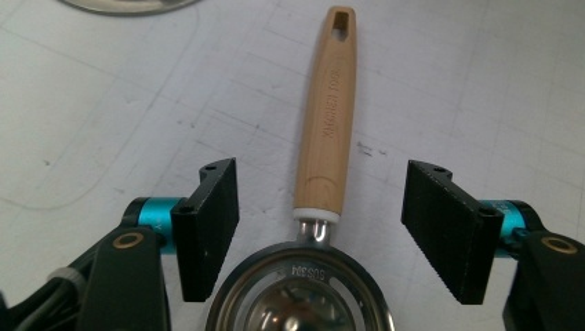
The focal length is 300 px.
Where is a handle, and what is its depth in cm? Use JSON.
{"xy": [322, 174], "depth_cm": 12.9}
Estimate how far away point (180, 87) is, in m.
0.159
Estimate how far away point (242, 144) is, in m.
0.151
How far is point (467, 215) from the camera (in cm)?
6.9
